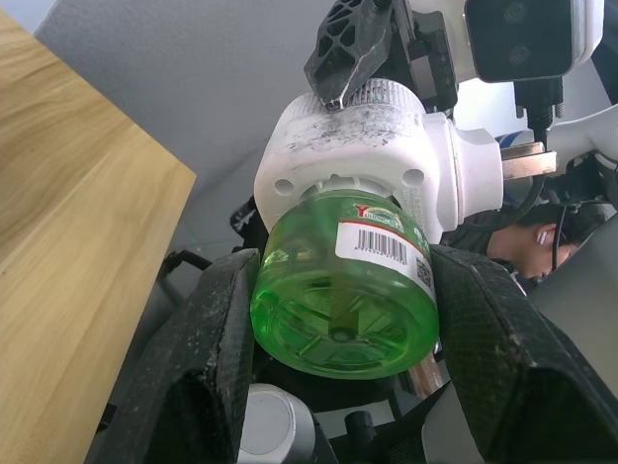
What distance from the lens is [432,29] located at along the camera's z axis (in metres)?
0.15

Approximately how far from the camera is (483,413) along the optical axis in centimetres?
6.8

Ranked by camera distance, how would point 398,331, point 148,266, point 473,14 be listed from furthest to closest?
point 148,266 > point 473,14 > point 398,331

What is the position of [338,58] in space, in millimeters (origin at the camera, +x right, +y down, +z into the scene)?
(9, -53, 118)

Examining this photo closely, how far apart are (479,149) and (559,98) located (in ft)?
0.23

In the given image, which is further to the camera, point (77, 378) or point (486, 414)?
point (77, 378)

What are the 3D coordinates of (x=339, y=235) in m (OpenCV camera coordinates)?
(0.006, 0.001, 0.082)

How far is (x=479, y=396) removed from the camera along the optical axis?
2.73 inches

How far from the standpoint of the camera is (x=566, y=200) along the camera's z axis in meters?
0.29

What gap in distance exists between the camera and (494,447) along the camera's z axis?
6.5cm

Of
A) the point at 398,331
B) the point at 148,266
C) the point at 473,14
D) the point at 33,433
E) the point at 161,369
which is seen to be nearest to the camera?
the point at 161,369

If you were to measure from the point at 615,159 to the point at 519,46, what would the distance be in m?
0.17

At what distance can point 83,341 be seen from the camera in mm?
267

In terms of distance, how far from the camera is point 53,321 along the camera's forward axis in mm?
258

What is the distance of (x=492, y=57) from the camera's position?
0.15 metres

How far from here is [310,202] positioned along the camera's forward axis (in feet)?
0.31

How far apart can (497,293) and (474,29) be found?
12.2 centimetres

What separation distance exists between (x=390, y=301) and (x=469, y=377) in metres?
0.02

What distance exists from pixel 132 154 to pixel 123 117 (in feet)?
0.24

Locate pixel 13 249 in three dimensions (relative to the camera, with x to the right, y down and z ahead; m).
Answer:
(-0.203, 0.012, 0.266)

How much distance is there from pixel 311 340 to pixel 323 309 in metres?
0.01

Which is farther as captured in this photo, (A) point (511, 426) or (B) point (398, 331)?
(B) point (398, 331)

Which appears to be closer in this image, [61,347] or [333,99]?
[333,99]
